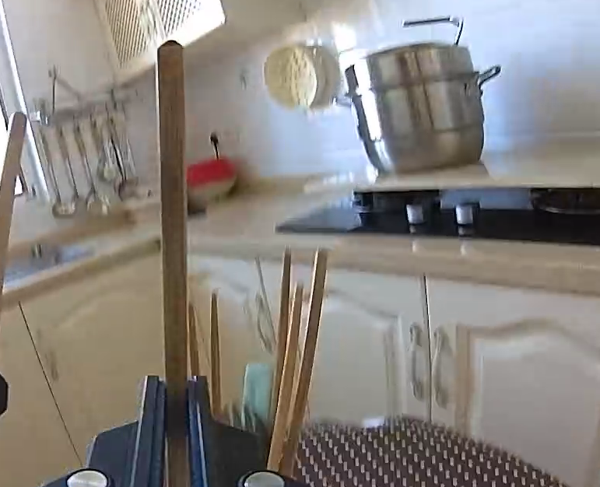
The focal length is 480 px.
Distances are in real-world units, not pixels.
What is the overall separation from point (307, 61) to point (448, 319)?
96.7 centimetres

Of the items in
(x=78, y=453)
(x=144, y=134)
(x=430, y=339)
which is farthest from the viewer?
(x=144, y=134)

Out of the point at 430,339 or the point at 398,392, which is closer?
the point at 430,339

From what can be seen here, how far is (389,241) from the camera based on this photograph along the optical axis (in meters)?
0.78

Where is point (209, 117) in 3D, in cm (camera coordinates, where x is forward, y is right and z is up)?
(189.1, -35.2, 51.6)

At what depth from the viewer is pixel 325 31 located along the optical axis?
53.44 inches

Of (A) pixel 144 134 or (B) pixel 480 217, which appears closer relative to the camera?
(B) pixel 480 217

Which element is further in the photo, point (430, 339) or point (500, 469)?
point (430, 339)

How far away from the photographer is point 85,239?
1528mm

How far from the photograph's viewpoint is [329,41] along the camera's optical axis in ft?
4.49

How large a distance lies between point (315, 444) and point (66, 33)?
1751 mm

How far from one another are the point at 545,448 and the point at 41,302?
110.4 cm

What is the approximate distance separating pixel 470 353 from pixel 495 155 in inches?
19.67

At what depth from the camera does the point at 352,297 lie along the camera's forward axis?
0.83m

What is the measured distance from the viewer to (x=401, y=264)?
729mm

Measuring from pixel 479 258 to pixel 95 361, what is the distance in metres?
0.97

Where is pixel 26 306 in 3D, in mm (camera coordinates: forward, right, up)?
(1005, -648, -150)

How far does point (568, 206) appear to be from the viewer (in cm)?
71.9

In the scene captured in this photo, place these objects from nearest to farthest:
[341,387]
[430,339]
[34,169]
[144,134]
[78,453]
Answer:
1. [430,339]
2. [341,387]
3. [78,453]
4. [34,169]
5. [144,134]

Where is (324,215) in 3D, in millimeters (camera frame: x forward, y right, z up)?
(1094, 56, 64)

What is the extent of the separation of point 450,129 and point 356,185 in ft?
0.72

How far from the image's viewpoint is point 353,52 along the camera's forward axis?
1.32 m

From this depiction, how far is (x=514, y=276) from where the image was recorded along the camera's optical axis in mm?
588
